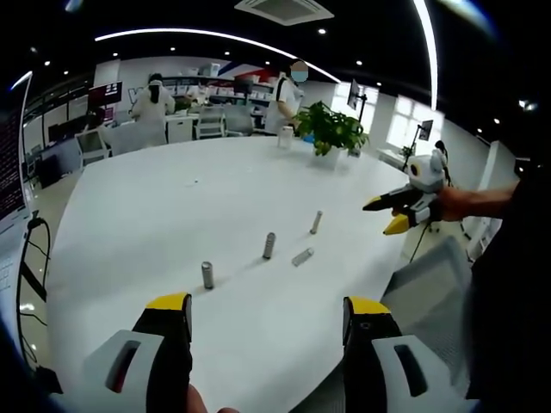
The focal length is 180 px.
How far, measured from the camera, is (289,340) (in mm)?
207

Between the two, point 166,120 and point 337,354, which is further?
point 166,120

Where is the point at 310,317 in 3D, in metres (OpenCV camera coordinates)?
(0.060, 0.156, 0.242)

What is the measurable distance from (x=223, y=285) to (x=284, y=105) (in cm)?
154.8

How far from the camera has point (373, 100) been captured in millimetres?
4155

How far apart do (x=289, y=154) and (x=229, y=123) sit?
1.513 m

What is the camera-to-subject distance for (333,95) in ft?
16.229

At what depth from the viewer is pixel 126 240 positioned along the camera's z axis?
0.958 feet

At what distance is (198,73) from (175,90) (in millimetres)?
942

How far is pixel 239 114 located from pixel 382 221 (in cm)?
234.7

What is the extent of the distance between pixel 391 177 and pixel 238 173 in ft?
3.602

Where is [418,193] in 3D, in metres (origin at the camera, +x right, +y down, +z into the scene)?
(0.292, -0.042, 0.271)

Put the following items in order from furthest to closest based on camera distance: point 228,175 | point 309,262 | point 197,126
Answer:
point 197,126 > point 228,175 > point 309,262

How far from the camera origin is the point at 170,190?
1.572 feet

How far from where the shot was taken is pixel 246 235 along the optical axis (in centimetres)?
38.0

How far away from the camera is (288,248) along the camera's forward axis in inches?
14.44

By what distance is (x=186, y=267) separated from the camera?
282mm

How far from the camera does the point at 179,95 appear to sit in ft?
12.948

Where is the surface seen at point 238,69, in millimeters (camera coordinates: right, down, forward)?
(-1064, -4823, 4571)

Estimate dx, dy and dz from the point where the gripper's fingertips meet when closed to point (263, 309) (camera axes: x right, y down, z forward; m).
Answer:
(-0.014, 0.082, 0.130)

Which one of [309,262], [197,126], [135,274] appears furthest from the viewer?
[197,126]

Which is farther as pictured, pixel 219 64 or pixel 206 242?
pixel 219 64

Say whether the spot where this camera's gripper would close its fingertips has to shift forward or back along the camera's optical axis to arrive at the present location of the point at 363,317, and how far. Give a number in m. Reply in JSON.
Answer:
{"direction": "back", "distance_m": 0.039}

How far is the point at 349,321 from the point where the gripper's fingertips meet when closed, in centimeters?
5.3

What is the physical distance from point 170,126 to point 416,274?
3.111 m

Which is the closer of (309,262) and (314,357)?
(314,357)

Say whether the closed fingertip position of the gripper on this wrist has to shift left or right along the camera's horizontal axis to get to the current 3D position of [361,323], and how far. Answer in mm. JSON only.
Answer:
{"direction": "right", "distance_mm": 42}
